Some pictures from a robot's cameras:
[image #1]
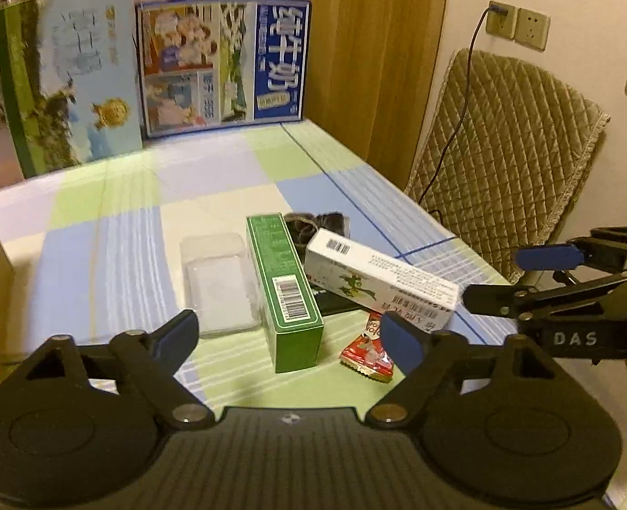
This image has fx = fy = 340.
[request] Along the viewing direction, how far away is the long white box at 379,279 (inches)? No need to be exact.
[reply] ~10 inches
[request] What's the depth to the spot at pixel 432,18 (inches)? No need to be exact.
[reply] ~27 inches
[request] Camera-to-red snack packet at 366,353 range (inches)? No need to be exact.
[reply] ~9 inches
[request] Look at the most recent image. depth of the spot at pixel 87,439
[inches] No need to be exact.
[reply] ~2 inches
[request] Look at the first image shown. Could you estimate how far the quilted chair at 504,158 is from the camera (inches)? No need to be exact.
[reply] ~26 inches
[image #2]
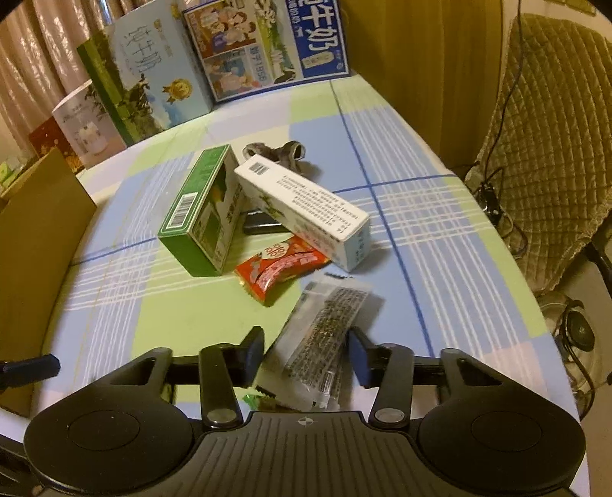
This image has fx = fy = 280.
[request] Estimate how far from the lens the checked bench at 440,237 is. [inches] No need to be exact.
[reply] ~8 inches
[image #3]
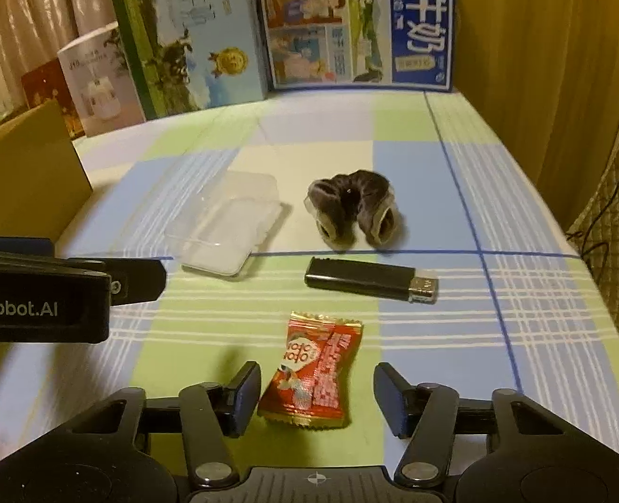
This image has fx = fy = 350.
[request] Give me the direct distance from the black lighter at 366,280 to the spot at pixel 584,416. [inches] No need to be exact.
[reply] ~6 inches
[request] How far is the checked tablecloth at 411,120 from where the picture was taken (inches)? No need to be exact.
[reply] ~16 inches
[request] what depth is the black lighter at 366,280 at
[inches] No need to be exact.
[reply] ~8 inches
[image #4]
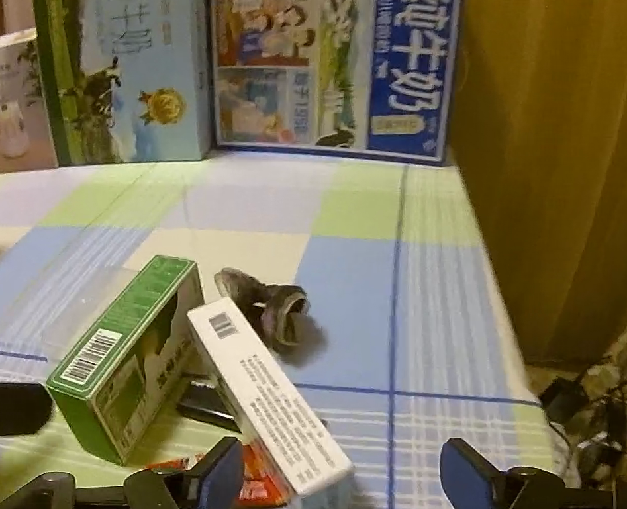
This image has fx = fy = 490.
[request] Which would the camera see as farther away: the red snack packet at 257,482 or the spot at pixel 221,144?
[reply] the spot at pixel 221,144
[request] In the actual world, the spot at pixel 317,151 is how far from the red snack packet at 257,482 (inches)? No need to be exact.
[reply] ~17 inches
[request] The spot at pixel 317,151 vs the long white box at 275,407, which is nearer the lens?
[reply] the long white box at 275,407
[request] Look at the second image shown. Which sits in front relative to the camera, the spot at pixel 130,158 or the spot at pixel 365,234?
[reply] the spot at pixel 365,234
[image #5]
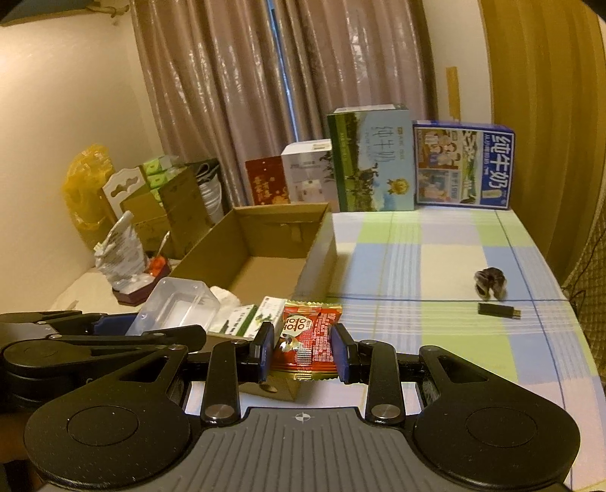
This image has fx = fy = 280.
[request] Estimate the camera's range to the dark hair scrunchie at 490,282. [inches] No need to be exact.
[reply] ~16 inches
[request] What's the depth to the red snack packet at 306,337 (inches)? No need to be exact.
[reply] ~6 inches
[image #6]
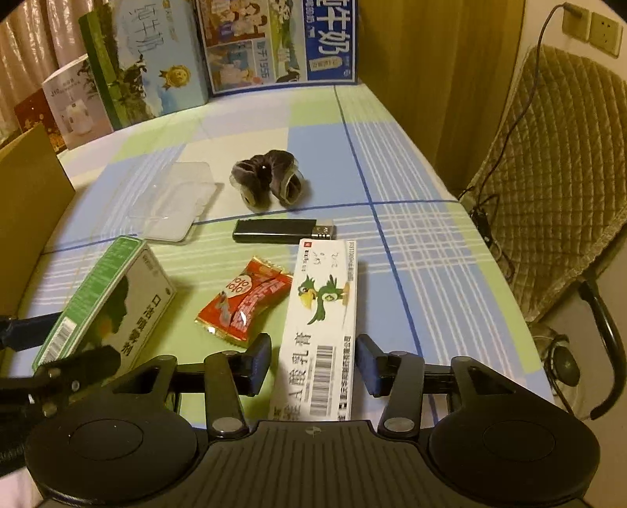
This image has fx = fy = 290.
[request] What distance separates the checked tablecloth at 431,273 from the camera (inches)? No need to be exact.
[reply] ~8 inches
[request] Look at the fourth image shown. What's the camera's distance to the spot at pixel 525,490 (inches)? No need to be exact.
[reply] ~3 inches
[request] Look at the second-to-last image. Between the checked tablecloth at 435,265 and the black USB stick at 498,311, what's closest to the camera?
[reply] the black USB stick
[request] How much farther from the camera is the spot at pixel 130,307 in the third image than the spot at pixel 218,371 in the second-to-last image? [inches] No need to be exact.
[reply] 6 inches
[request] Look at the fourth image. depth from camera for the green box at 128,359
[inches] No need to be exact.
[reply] ~9 inches
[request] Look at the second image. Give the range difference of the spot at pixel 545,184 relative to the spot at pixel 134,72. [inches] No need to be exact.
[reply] ~3 inches
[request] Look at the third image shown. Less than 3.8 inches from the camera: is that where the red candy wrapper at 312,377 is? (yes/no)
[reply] no
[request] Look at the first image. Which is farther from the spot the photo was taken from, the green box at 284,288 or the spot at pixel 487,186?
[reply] the spot at pixel 487,186
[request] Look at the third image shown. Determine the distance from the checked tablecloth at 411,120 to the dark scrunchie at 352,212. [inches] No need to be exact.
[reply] ~9 inches
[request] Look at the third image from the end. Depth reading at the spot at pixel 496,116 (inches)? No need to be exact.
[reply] ~25 inches
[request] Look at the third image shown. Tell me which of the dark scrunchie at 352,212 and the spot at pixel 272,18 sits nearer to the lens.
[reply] the dark scrunchie at 352,212
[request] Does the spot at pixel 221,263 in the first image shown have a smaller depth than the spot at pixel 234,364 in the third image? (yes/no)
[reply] no
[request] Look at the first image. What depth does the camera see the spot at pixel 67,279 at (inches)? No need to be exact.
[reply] ~10 inches
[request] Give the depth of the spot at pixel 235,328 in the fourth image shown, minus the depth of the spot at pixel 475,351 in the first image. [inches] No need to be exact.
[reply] 7 inches
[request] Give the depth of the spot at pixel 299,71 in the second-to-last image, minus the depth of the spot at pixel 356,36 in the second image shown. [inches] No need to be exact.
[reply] 33 inches
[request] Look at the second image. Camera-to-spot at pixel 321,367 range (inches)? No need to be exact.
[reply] ~5 inches
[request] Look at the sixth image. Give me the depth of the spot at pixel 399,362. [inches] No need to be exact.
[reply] ~4 inches
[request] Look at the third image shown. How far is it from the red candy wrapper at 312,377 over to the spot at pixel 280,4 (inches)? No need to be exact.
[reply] ~20 inches
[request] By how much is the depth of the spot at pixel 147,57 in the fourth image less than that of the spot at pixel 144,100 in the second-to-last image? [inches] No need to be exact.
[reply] 42 inches
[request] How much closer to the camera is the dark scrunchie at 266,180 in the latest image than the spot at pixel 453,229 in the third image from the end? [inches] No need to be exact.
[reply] 8 inches
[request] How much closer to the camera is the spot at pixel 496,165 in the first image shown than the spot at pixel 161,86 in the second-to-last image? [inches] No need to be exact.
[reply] 34 inches
